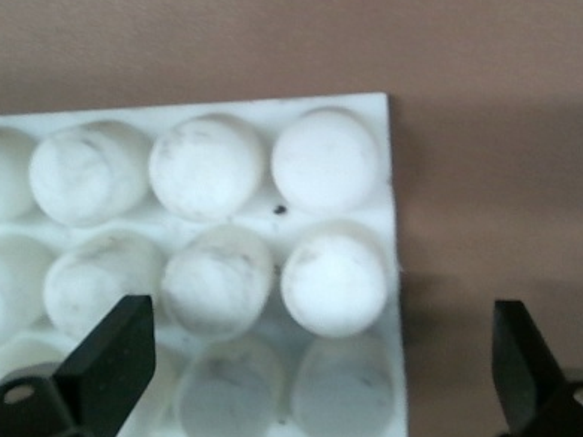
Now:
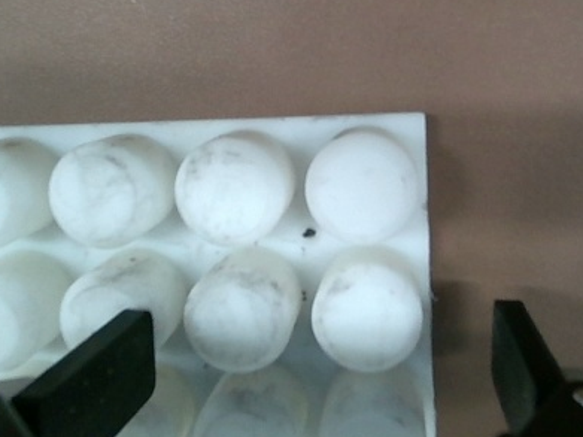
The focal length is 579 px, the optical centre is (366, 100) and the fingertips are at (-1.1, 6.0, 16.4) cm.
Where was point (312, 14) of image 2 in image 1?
[277, 1]
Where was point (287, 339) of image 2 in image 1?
[259, 309]
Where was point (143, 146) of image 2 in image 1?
[119, 131]
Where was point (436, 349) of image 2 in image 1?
[408, 322]
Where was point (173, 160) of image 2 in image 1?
[147, 143]
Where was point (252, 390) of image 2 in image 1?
[228, 357]
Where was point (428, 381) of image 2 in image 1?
[397, 347]
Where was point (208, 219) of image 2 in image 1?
[181, 197]
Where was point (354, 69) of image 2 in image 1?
[318, 53]
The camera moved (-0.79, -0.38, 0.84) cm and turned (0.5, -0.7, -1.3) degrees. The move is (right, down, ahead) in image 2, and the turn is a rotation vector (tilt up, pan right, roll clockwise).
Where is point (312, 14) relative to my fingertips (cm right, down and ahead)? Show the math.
Match in image 1: (277, 1)
Lens distortion: small
Without the rotation = (277, 1) rotated by (-0.5, 0.7, 1.3) degrees = (287, 4)
Shift in x = 287 - 312 = -25 px
Pixels from centre = 287 - 366 = -79 px
Depth = (focal length * move right - pixels from centre * move ahead) / shift = (579 * (-0.79) - (-79) * 0.84) / (-25) = (-457.41 - (-66.36)) / (-25) = -391.05 / (-25) = 15.6 cm
Right of the camera = (x - centre x) * depth / focal length = (312 - 366) * 15.6 / 579 = -1.5 cm
Down from the camera = (y - centre y) * depth / focal length = (14 - 100) * 15.6 / 579 = -2.3 cm
From the fingertips = (right, down, depth) - fingertips = (-1.5, -2.3, 15.6) - (-1.1, 6.0, 16.4) = (-0.4, -8.3, -0.8) cm
If I closed now, would that point be between the fingertips? no
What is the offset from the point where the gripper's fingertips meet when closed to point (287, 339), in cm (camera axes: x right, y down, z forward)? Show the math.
Match in image 1: (259, 309)
Lens distortion: small
Without the rotation = (259, 309) rotated by (-0.5, 0.7, 1.3) degrees = (261, 312)
Shift in y = 312 - 339 = -27 px
Pixels from centre = 312 - 100 = 212 px
Depth = (focal length * move down - pixels from centre * move ahead) / shift = (579 * (-0.38) - 212 * 0.84) / (-27) = (-220.02 - 178.08) / (-27) = -398.1 / (-27) = 14.7 cm
Right of the camera = (x - centre x) * depth / focal length = (287 - 366) * 14.7 / 579 = -2.0 cm
Down from the camera = (y - centre y) * depth / focal length = (339 - 100) * 14.7 / 579 = 6.1 cm
From the fingertips = (right, down, depth) - fingertips = (-2.0, 6.1, 14.7) - (-1.1, 6.0, 16.4) = (-0.9, 0.1, -1.7) cm
If I closed now, would that point be between the fingertips? yes
